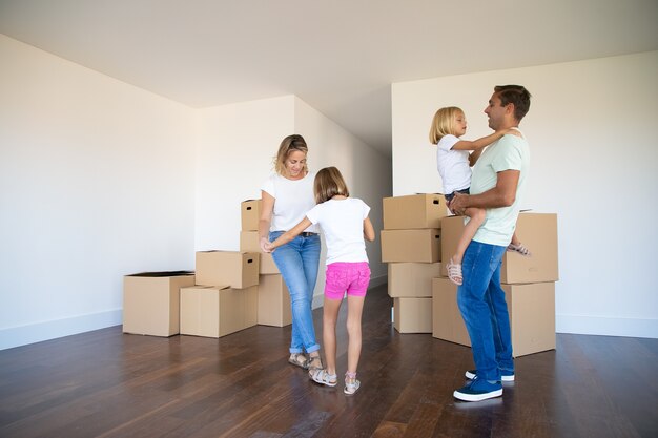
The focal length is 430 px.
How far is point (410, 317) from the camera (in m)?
3.318
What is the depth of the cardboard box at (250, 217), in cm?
370.9
